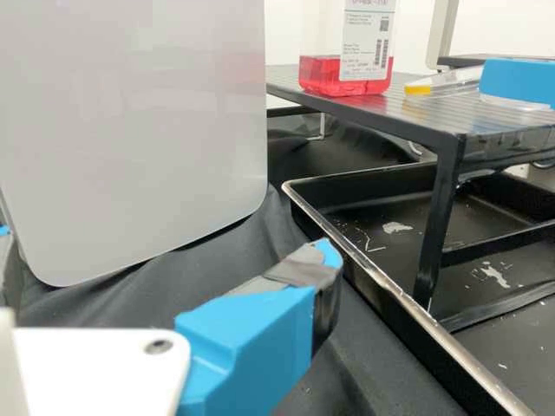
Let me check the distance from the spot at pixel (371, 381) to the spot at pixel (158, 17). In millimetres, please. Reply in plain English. The distance of the spot at pixel (371, 381) from the spot at pixel (158, 17) is about 327 mm.
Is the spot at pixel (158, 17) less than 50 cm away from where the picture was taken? yes
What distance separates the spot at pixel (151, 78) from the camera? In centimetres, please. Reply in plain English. From the lens, the spot at pixel (151, 78) is about 34.1 cm away.
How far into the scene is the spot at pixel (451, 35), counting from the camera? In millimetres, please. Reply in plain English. From where the picture was taken, the spot at pixel (451, 35) is about 603 mm away.
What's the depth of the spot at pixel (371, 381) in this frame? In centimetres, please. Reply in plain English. The range from the camera to the spot at pixel (371, 381) is 25.5 cm.
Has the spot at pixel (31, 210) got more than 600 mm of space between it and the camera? no
